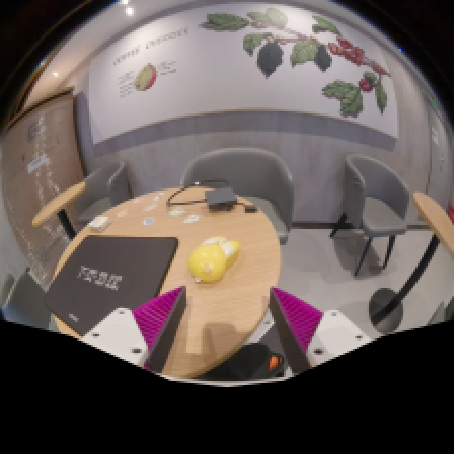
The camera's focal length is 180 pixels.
the yellow mouse est. width:
2.2 in
depth to the tabletop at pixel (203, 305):
9.5 in
viewer distance to the yellow mouse:
10.8 in
